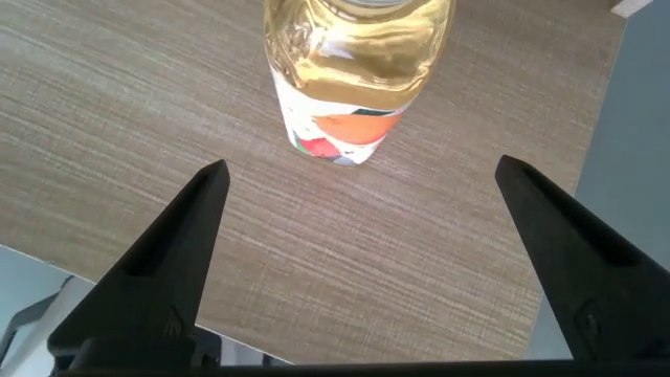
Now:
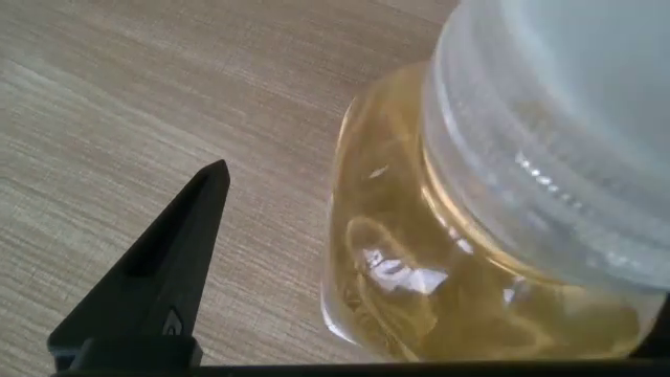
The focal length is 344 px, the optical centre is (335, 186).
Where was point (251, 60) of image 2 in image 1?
out of view
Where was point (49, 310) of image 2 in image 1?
[93, 133]
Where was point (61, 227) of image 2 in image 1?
[90, 72]
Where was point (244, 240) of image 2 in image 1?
[238, 82]
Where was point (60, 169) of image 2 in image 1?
[80, 26]
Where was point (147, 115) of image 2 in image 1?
out of view
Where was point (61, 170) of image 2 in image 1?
[81, 26]
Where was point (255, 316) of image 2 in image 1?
[250, 137]
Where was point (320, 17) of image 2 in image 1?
out of view
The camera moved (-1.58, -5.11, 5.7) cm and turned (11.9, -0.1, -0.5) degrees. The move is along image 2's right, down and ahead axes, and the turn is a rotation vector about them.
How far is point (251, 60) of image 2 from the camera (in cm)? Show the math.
Same point in image 1: out of view, so can't triangulate
Estimated depth ≈ 23.2 cm
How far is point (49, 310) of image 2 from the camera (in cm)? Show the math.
Same point in image 1: (93, 133)
Lens distortion: small
With the camera's turn undone = (93, 133) rotated by (-11.9, 0.1, 0.5) degrees = (97, 203)
Disparity in y = 203 - 310 = -107 px
Pixels from centre = 203 - 186 = 17 px
Depth = (focal length × move down - pixels from centre × move ahead) / disparity = (344 × (-5.11) - 17 × 5.7) / (-107) = (-1757.84 - 96.9) / (-107) = -1854.74 / (-107) = 17.3 cm
